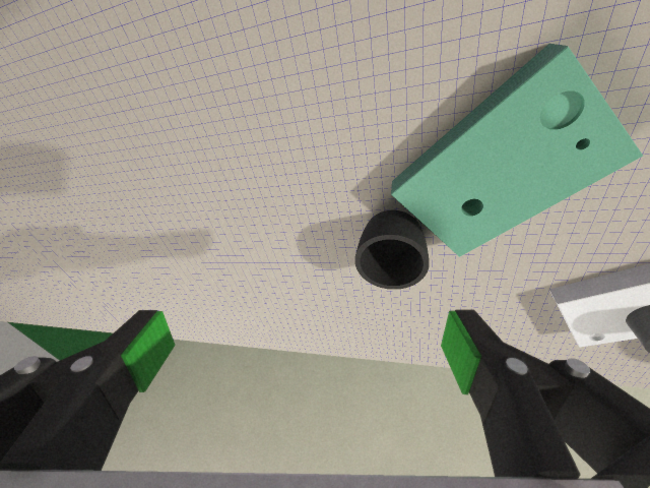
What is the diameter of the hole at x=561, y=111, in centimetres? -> 1.7
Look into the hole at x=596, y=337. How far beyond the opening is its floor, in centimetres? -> 0.3
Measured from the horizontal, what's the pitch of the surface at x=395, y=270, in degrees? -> 86
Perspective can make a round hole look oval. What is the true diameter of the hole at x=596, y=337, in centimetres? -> 1.0
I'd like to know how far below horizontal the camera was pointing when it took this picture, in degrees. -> 50
